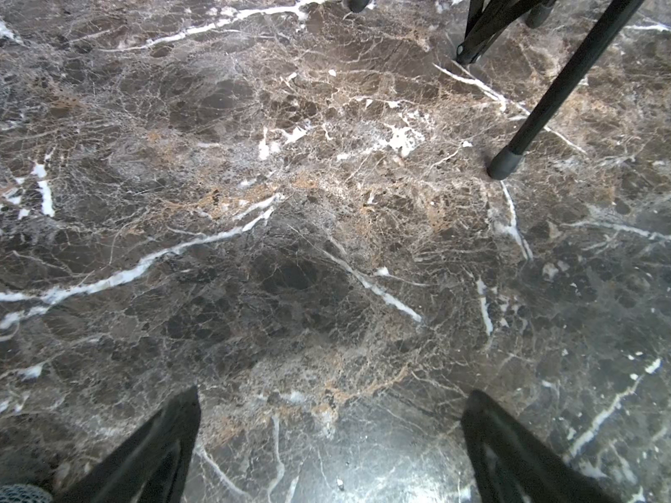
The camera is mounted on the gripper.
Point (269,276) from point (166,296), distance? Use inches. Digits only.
2.6
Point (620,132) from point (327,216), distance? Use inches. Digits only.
12.9
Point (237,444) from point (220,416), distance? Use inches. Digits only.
0.7
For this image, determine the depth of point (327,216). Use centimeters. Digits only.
21.6
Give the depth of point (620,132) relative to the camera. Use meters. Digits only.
0.303
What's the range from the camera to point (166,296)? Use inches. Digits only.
7.1
